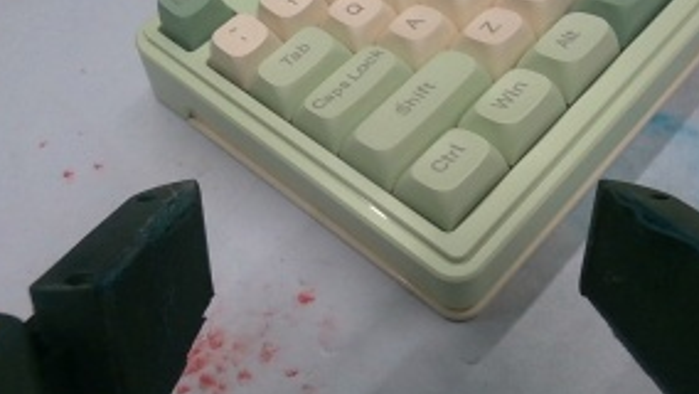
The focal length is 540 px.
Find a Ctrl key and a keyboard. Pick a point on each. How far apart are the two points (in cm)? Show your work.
Ctrl key: at (459, 171), depth ≈ 12.1 cm
Keyboard: at (429, 87), depth ≈ 13.5 cm
Offset across the image ≈ 2.4 cm
Depth offset = 13.5 - 12.1 = 1.4 cm
Total distance = √(offset across the image² + depth offset²) = √(2.4² + 1.4²) = 2.8 cm
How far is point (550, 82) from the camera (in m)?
0.13
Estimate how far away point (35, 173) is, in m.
0.20
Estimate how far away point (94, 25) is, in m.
0.24
